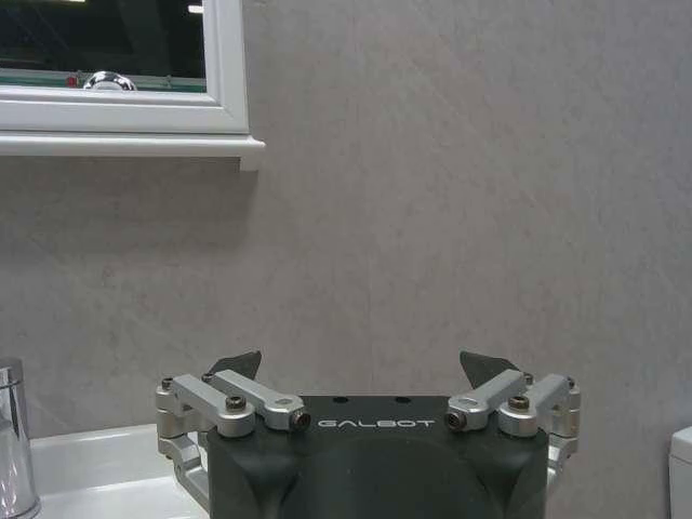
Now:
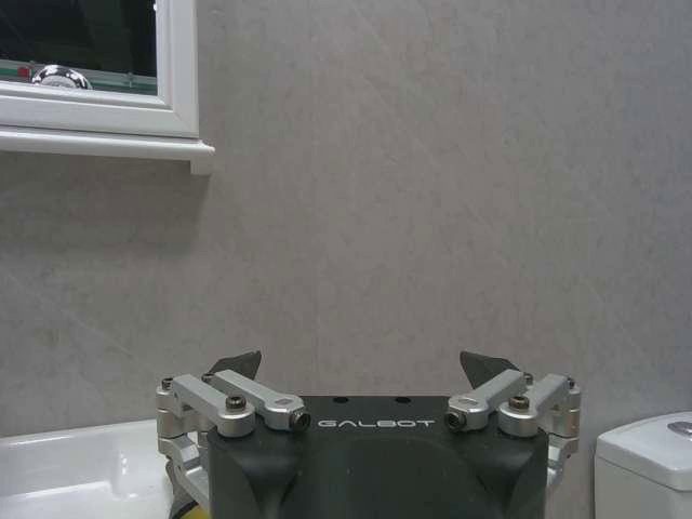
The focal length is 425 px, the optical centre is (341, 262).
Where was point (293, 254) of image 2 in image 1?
[344, 248]
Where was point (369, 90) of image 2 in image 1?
[417, 74]
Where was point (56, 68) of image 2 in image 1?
[104, 74]
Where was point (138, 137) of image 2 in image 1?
[190, 136]
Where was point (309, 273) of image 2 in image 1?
[361, 266]
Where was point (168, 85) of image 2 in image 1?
[216, 82]
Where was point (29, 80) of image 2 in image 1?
[80, 87]
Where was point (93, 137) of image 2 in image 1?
[146, 138]
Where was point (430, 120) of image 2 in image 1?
[482, 103]
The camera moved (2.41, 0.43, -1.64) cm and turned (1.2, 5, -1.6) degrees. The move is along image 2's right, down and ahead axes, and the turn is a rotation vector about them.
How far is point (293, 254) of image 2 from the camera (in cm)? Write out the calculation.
Match in image 1: (344, 248)
Lens distortion: small
Without the rotation = (344, 248) rotated by (-1.2, -5, 1.6) degrees = (307, 256)
Disparity in x = 307 - 293 = 14 px
Pixels from centre = 307 - 341 = -34 px
Depth = (focal length × move right - pixels from centre × move ahead) / disparity = (425 × 2.41 - (-34) × (-1.64)) / 14 = (1024.25 - 55.76) / 14 = 968.49 / 14 = 69.2 cm
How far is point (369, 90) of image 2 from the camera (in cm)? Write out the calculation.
Match in image 1: (417, 74)
Lens distortion: small
Without the rotation = (417, 74) rotated by (-1.2, -5, 1.6) degrees = (384, 88)
Disparity in x = 384 - 369 = 15 px
Pixels from centre = 384 - 341 = 43 px
Depth = (focal length × move right - pixels from centre × move ahead) / disparity = (425 × 2.41 - 43 × (-1.64)) / 15 = (1024.25 - (-70.52)) / 15 = 1094.77 / 15 = 73.0 cm
